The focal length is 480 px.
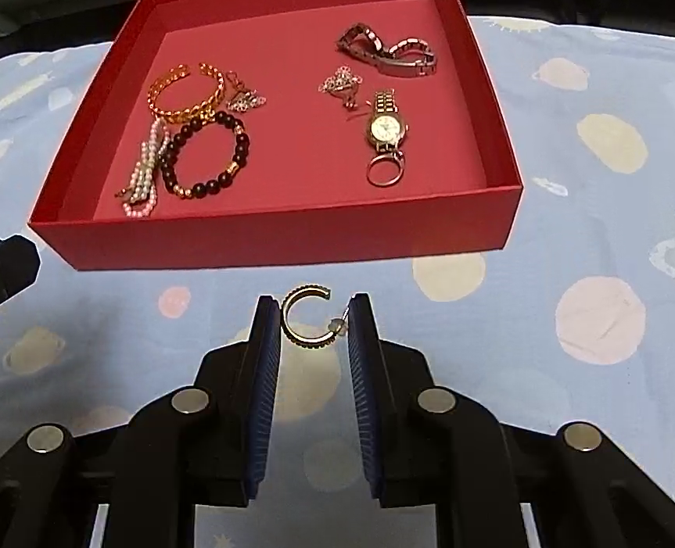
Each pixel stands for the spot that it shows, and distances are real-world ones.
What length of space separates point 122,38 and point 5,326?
21.8cm

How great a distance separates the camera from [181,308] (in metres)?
0.238

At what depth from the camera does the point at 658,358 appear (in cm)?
18.8

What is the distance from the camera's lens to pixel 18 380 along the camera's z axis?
0.225m

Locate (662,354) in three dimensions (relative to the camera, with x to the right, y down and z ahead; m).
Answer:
(0.152, 0.045, 0.189)

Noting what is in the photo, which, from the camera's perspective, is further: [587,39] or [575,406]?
[587,39]

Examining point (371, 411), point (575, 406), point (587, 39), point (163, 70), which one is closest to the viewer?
point (371, 411)

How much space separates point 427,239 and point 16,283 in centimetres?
17.1

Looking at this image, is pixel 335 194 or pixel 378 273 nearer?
pixel 378 273

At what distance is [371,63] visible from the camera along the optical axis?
0.303 m

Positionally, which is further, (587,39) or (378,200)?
(587,39)

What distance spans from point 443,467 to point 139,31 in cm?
36.8

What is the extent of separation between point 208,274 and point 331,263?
64 mm

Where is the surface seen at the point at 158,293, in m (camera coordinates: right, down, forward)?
(-0.094, 0.013, 0.244)

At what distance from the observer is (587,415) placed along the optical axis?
0.184 meters

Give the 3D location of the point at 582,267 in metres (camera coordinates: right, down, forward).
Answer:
(0.121, 0.001, 0.217)

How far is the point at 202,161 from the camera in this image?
0.930 ft

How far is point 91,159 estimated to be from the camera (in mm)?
268

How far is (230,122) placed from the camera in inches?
11.41

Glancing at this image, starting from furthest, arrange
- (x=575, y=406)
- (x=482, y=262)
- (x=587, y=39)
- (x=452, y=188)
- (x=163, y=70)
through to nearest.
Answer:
(x=163, y=70) > (x=587, y=39) > (x=452, y=188) > (x=482, y=262) > (x=575, y=406)

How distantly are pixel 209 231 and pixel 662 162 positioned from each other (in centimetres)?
25.7

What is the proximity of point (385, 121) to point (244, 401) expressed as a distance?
0.696ft

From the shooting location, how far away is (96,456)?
0.075 metres
